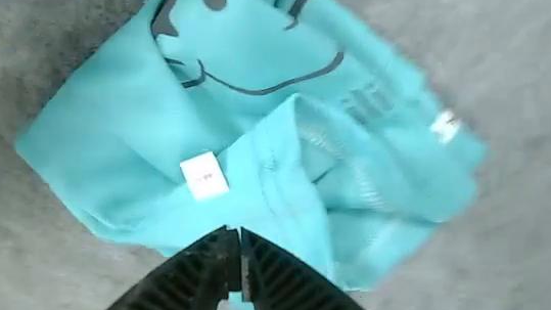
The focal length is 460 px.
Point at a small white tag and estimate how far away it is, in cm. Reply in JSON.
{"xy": [203, 177], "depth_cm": 21.3}
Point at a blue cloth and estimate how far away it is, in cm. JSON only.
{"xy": [240, 64], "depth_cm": 20.4}
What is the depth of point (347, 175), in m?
0.216
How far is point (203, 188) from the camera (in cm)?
21.4
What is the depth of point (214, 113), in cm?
21.1
